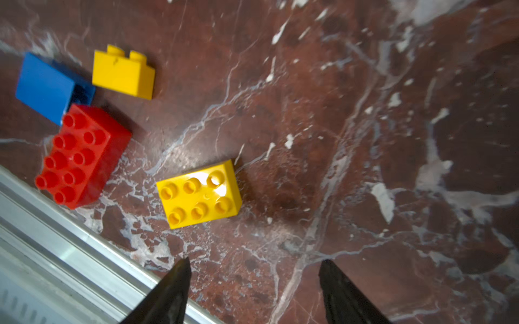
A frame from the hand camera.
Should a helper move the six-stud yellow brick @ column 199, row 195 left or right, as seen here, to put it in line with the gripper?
Right.
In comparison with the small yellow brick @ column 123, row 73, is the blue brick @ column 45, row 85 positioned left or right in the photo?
Left.
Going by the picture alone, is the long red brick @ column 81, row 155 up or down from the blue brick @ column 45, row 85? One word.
Down.
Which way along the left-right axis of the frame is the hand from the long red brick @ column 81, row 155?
Right.
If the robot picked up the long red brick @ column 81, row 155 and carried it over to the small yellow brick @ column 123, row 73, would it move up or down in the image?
Up.
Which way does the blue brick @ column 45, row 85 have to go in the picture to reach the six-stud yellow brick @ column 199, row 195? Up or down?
Down.
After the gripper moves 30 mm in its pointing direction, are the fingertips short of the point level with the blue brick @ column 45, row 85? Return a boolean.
True
